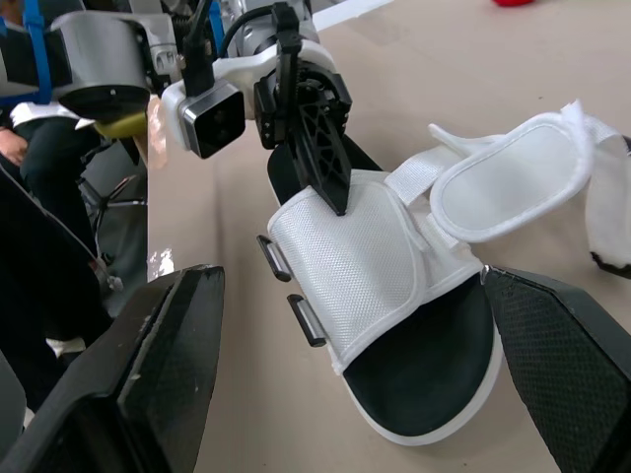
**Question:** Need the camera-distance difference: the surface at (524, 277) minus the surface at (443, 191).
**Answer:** -0.113 meters.

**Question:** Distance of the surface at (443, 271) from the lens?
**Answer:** 0.200 meters.

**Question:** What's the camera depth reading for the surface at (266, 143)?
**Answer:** 0.265 meters.

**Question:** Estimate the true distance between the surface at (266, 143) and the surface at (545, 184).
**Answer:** 0.170 meters.

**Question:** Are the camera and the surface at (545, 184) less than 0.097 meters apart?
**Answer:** No.

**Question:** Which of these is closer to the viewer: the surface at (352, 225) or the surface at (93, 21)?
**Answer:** The surface at (352, 225).

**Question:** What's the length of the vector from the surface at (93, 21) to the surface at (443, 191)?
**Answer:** 0.263 meters.

